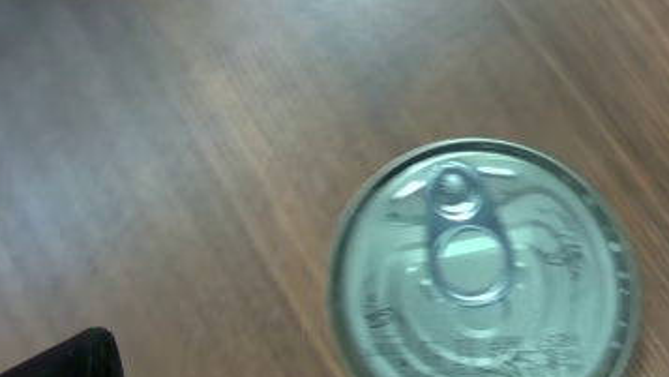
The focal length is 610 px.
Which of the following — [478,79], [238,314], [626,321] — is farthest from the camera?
[238,314]

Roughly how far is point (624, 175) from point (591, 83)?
0.094 feet

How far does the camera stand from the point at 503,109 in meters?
0.177

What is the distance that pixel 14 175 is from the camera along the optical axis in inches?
8.84

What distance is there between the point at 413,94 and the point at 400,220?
42 millimetres

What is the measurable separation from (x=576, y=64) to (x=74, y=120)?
0.166 meters

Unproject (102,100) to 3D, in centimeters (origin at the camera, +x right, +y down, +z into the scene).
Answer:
(-7.7, -3.0, 21.5)

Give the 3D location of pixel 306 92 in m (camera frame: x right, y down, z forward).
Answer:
(-0.008, -0.030, 0.194)

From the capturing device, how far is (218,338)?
20.4 centimetres

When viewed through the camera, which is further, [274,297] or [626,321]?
[274,297]

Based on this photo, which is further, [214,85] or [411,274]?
[214,85]

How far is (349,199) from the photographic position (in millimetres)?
191

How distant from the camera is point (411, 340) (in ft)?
0.535

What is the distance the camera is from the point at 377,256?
167 millimetres

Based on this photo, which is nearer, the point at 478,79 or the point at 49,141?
the point at 478,79

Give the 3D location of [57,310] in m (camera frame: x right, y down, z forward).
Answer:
(-0.091, 0.040, 0.220)

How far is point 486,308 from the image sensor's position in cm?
15.9

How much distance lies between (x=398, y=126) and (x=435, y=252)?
4.4 cm

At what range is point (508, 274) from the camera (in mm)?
157

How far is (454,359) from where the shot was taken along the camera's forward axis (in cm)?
16.1

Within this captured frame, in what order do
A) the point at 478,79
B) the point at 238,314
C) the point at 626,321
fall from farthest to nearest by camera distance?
the point at 238,314
the point at 478,79
the point at 626,321

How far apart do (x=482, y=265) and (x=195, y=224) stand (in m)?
0.096
